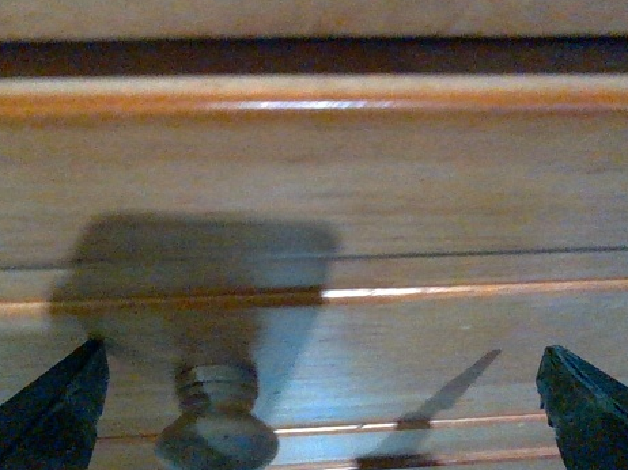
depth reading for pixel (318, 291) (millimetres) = 89
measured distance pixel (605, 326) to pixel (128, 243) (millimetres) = 94
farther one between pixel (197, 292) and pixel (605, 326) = pixel (605, 326)
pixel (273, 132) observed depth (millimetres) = 61
